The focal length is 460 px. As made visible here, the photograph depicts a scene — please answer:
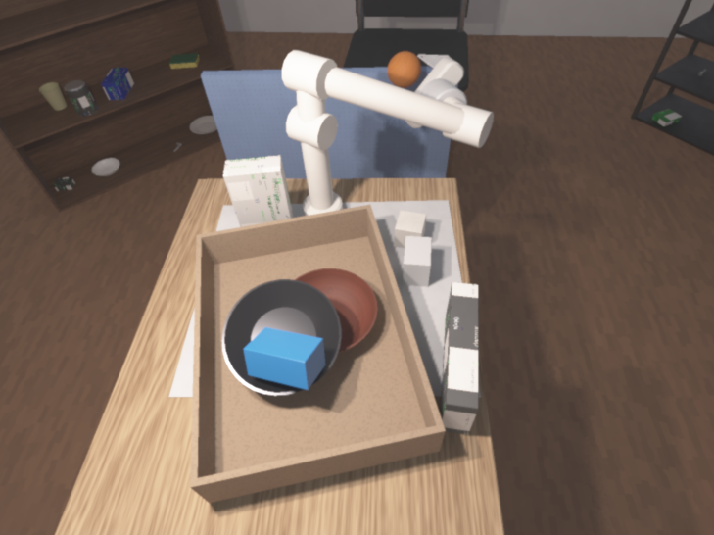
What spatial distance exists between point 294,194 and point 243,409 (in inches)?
17.80

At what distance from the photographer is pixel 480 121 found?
2.335 feet

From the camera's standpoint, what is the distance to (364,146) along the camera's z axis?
3.753 feet

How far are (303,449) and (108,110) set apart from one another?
168.7 cm

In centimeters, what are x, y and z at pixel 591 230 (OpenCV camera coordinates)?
(85.8, -13.5, 171.0)

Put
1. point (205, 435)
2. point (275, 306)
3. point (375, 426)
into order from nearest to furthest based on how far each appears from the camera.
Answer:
point (205, 435), point (375, 426), point (275, 306)

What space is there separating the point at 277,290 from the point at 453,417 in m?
0.300

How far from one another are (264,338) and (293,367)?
0.211ft

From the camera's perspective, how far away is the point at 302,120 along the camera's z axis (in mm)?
715

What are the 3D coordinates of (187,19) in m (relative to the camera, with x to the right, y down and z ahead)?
(-0.730, -1.069, 1.961)

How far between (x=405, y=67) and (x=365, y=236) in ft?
1.183

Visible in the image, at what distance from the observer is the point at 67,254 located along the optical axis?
1746mm

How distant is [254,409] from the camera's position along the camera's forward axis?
0.656 meters

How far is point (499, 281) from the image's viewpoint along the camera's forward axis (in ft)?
5.193

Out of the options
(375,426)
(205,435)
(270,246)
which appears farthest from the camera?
(270,246)

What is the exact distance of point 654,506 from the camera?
114.6 centimetres

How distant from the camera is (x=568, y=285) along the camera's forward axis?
5.122 feet

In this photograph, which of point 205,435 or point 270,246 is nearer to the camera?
point 205,435

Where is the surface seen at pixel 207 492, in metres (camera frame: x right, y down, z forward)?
(-0.178, 0.266, 0.551)

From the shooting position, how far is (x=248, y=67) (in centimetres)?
259.0

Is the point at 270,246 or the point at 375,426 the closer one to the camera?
the point at 375,426

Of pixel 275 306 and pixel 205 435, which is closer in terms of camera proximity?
pixel 205 435

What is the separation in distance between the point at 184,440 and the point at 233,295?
0.788 feet
